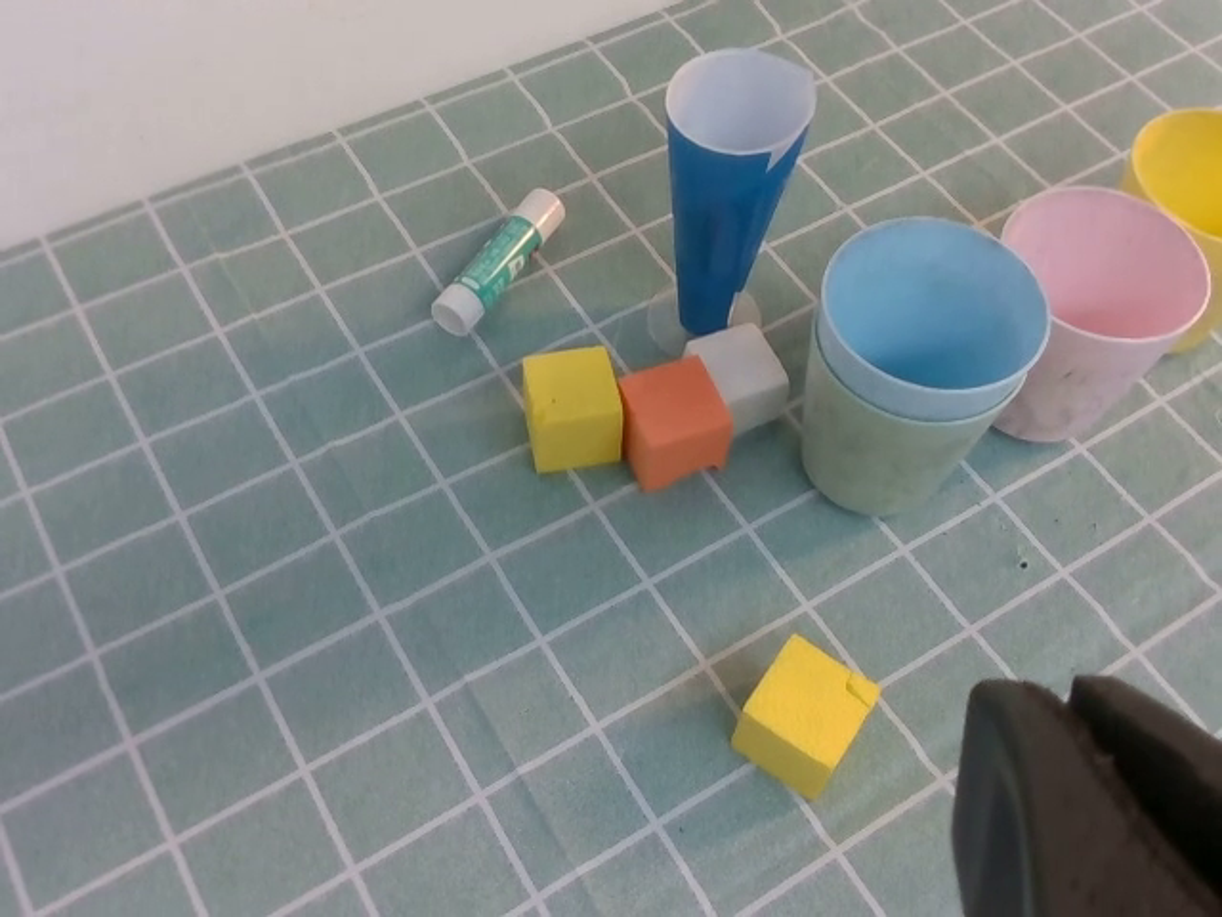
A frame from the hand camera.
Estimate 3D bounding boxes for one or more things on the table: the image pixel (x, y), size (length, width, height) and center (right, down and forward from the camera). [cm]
yellow cube: [808, 709]; [3.8, 3.5, 3.6]; [6.6, 9.2, 40.2] cm
pale green cup: [865, 459]; [6.7, 2.2, 7.9]; [9.7, 0.0, 43.8] cm
orange cube: [678, 425]; [3.9, 3.7, 3.8]; [2.3, -1.0, 46.6] cm
yellow cube: [573, 405]; [3.6, 3.6, 3.8]; [-1.7, -1.7, 46.8] cm
white cube: [739, 360]; [3.6, 3.1, 3.1]; [5.2, -3.1, 48.5] cm

